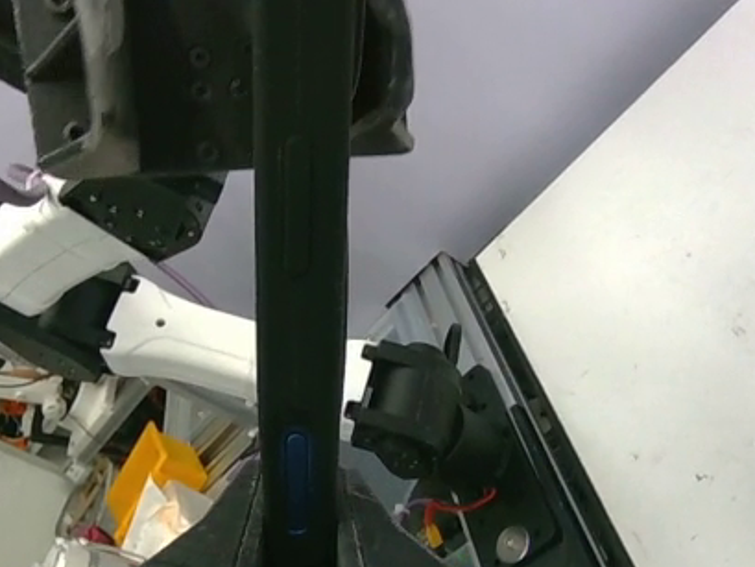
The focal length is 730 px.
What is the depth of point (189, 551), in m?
0.096
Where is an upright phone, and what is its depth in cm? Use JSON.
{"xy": [299, 226], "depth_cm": 9.2}
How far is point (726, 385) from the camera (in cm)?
46.7
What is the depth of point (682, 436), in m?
0.476
